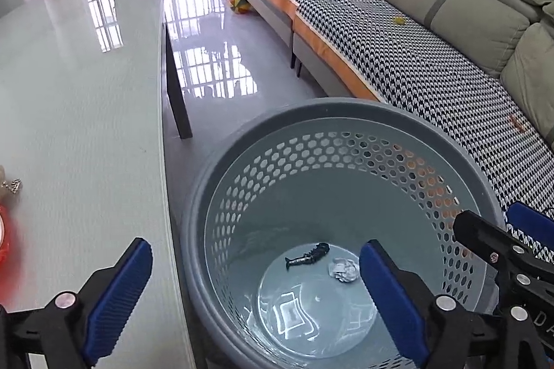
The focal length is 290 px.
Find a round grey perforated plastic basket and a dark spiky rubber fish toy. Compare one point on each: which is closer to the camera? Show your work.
Round grey perforated plastic basket: at (408, 135), depth ~ 26.7 cm
Dark spiky rubber fish toy: at (307, 255), depth ~ 43.5 cm
Depths: 26.7 < 43.5
Closer: round grey perforated plastic basket
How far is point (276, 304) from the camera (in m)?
0.391
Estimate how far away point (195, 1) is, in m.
2.348
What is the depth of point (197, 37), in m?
1.860
